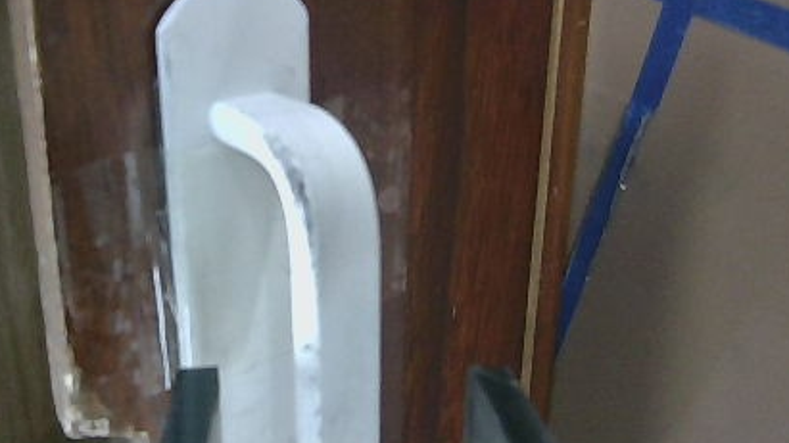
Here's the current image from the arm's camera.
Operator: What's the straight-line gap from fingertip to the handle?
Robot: Looks like 40 millimeters.
